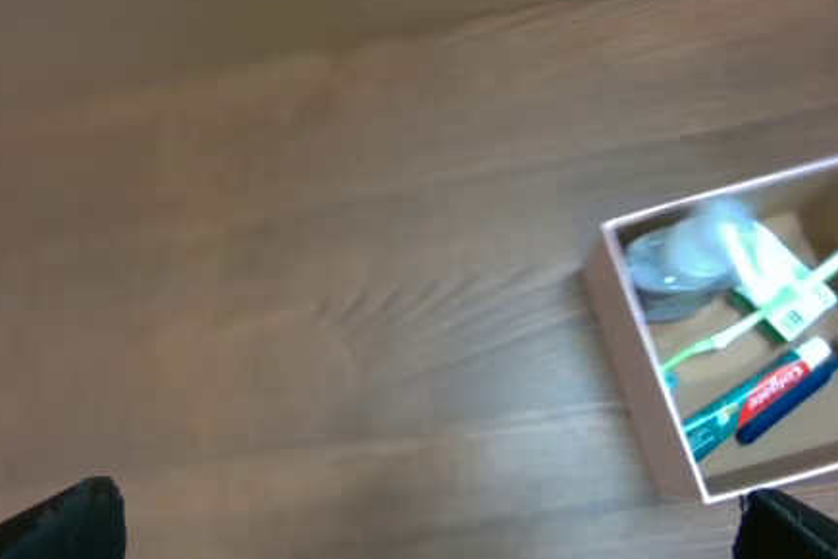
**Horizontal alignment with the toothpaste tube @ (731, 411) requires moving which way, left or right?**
Right.

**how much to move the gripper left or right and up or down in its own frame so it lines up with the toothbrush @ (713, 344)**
Right 21.2 centimetres, then down 17.5 centimetres.

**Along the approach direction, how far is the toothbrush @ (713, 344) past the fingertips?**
About 34.0 centimetres.

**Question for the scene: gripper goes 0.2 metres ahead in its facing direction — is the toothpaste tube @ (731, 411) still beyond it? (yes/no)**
Yes.

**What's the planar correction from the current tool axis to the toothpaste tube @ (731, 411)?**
Right 21.8 centimetres, then down 21.2 centimetres.

